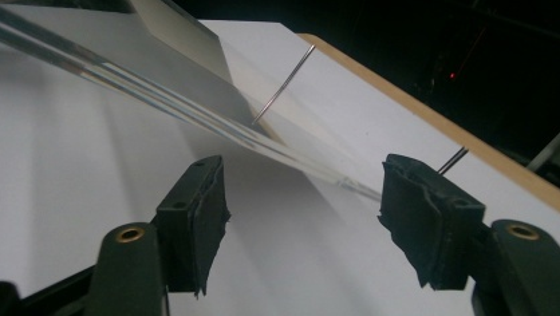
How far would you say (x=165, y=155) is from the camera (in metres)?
0.253

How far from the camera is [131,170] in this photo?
0.763ft

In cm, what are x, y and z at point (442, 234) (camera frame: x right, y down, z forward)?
(3.8, 1.8, 6.9)

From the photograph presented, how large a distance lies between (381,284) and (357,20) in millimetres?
1493

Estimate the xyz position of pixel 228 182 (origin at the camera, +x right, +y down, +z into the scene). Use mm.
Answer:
(-43, 21, 244)

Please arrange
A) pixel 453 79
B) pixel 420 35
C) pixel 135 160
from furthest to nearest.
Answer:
pixel 453 79 → pixel 420 35 → pixel 135 160

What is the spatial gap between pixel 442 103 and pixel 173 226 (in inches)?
84.20

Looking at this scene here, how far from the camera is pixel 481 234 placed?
0.066m

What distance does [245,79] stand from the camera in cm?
40.0

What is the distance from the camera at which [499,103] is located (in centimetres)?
156.5

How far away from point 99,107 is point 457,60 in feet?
6.802

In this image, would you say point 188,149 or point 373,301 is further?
point 188,149

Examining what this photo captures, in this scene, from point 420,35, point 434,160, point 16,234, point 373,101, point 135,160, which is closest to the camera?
point 16,234

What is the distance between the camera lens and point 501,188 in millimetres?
322

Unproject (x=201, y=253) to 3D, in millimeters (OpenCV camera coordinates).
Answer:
(-19, 24, 72)

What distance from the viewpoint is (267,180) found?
25.6 centimetres

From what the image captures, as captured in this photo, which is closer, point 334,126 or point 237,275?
point 237,275

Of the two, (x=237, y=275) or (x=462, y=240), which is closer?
(x=462, y=240)

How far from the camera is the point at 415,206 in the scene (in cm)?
7.8

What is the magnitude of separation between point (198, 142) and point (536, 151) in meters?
2.113

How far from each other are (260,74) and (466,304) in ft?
1.156

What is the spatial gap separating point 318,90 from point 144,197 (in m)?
0.291

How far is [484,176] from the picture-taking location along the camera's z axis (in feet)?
1.096
